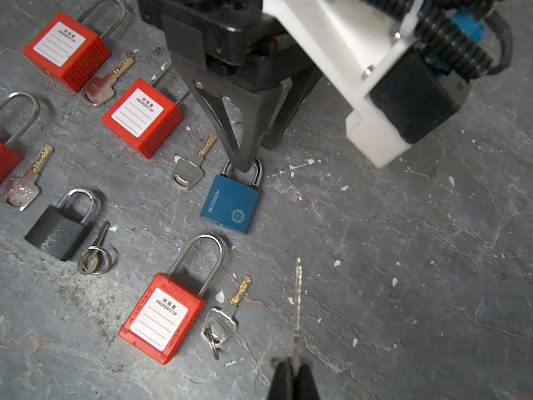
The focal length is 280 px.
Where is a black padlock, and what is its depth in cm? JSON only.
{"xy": [55, 235], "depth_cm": 20.0}
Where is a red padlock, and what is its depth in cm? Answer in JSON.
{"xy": [156, 327], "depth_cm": 18.8}
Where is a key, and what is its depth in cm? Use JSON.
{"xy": [23, 191], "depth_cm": 21.5}
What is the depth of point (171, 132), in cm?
23.8
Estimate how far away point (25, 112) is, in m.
0.23
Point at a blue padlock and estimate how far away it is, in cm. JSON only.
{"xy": [232, 199], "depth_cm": 21.7}
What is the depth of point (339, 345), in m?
0.22
